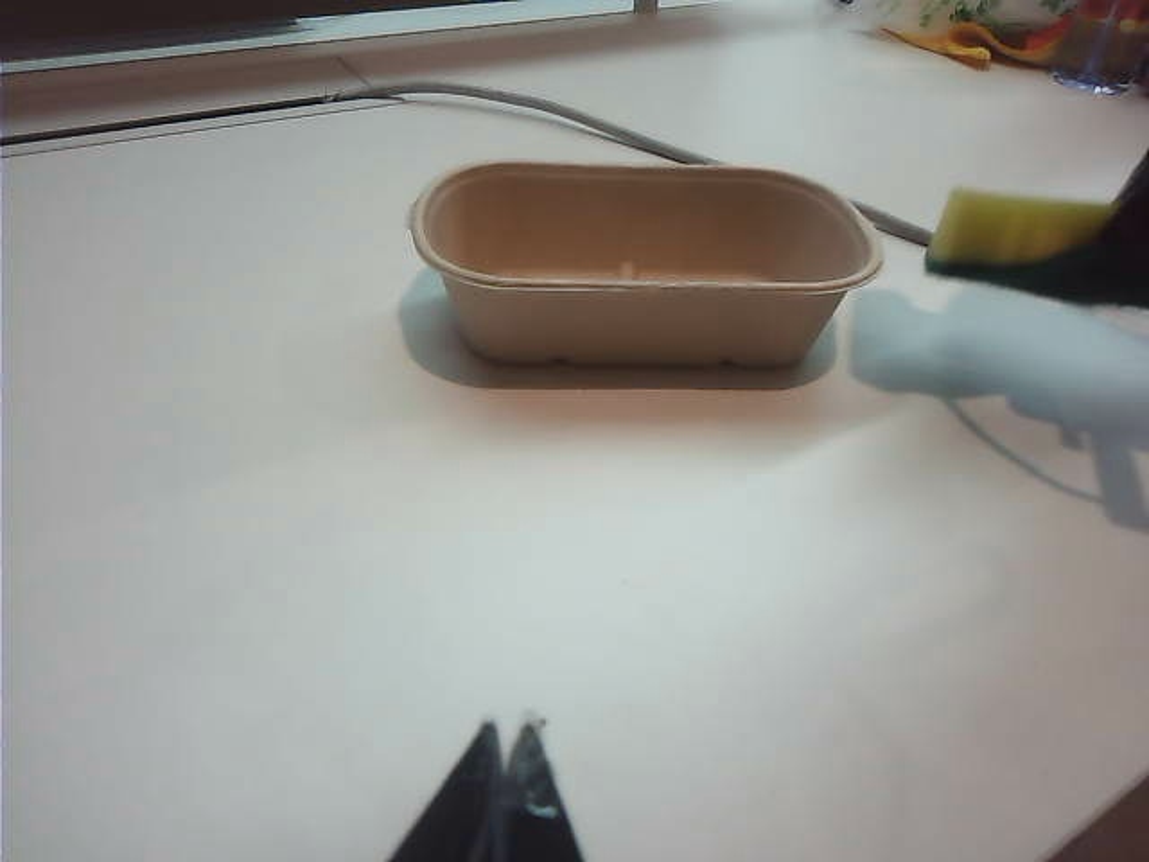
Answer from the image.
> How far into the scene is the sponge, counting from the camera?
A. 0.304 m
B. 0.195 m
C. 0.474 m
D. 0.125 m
A
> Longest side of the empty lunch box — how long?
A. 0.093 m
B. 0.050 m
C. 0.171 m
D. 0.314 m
C
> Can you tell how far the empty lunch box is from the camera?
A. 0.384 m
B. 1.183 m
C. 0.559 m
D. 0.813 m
A
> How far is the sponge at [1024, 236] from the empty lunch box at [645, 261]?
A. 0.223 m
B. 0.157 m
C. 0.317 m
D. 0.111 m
B
